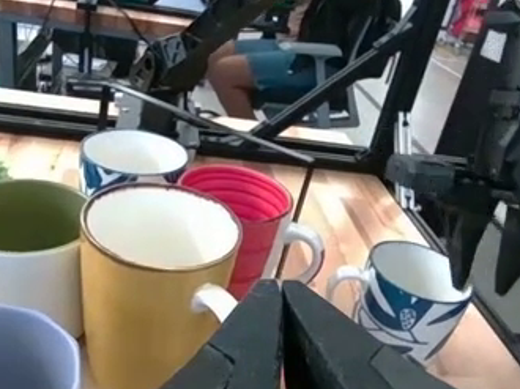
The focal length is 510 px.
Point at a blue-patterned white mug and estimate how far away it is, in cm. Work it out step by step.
Location: (412, 306)
Edge pixels: (368, 262), (451, 330)
Span in the image = sqrt((451 - 368)**2 + (330 - 262)**2) = 107 px
True span ~ 8.3 cm
Depth = focal length * true span / span in the image = 510 * 8.3 / 107 = 39.6 cm
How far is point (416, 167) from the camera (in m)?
0.367
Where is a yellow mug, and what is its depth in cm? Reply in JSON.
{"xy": [159, 232], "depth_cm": 31.7}
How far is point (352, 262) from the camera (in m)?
0.603
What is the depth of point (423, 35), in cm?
72.1
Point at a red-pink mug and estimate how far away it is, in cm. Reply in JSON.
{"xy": [257, 197], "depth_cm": 39.7}
